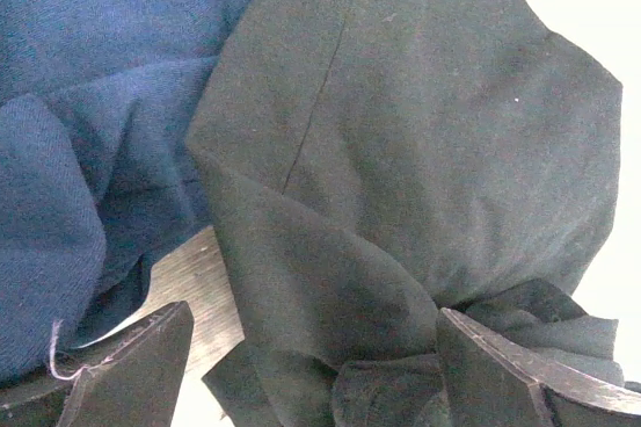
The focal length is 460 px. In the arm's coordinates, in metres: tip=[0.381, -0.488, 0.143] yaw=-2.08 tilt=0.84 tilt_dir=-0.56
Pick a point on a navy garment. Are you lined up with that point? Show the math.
Navy garment: pixel (78, 81)
Where the gripper would land, going straight down: (310, 308)
Error right in the picture ≈ -0.079 m
Error up in the picture ≈ 0.077 m
Picture right, in the arm's axes = (cos(yaw), sin(yaw)) = (cos(-2.08), sin(-2.08)) = (-0.487, -0.873)
Picture up, in the arm's axes = (-sin(yaw), cos(yaw)) = (0.873, -0.487)
Move = error right × picture right + error up × picture up = -0.079 × (-0.487, -0.873) + 0.077 × (0.873, -0.487) = (0.106, 0.031) m
New position = tip + move = (0.381, -0.488) + (0.106, 0.031) = (0.487, -0.457) m
Distance to move = √(0.106² + 0.031²) = 0.110 m
Lined up (within 0.02 m)? 0.110 ≥ 0.02, so no
